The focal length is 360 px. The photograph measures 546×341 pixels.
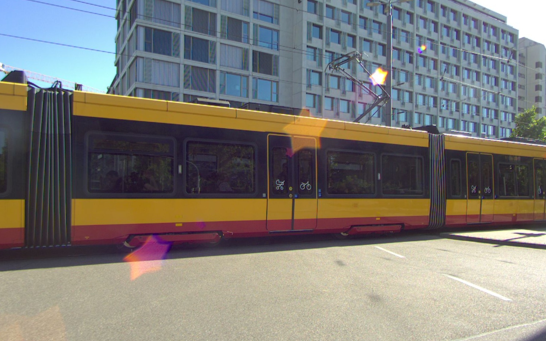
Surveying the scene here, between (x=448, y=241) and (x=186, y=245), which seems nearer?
(x=186, y=245)

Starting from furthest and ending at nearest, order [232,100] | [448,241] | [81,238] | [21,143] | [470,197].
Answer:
[470,197] > [448,241] > [232,100] > [81,238] > [21,143]

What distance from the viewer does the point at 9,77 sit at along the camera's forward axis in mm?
7352

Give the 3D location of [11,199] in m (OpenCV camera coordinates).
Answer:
(-4.93, 0.52, 6.39)

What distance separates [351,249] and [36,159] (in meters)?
6.94

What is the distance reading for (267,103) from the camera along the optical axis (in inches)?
378

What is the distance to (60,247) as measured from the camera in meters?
7.55

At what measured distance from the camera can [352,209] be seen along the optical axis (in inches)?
408

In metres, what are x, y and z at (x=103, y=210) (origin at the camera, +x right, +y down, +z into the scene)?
(-3.44, 0.77, 7.03)

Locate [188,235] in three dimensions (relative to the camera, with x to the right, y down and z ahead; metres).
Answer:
(-1.98, 1.47, 8.22)

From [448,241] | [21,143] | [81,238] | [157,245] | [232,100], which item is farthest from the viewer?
[448,241]

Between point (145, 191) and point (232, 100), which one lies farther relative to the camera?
point (232, 100)

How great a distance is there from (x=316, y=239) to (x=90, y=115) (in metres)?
6.34

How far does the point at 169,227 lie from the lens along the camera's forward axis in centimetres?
771

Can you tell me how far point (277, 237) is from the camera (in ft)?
33.3

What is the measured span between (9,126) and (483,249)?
10.7 meters

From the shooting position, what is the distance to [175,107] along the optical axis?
795 cm

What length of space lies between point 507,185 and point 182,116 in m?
12.8

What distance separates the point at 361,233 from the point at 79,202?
826 cm

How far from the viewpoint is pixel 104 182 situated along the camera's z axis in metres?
7.19

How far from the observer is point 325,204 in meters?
9.87

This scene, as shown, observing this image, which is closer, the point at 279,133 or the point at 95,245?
the point at 95,245

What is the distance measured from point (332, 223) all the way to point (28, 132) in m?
7.57
